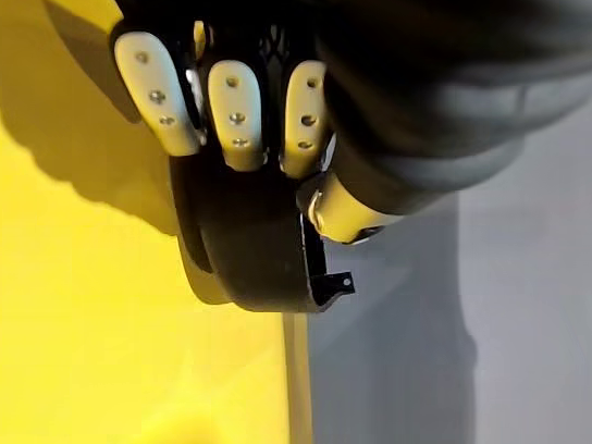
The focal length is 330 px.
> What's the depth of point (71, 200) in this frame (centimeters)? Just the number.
14.6
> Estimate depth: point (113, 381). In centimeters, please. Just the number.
15.8
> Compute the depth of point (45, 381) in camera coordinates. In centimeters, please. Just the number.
13.2
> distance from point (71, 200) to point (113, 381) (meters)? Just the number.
0.088
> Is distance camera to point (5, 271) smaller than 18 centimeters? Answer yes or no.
Yes.
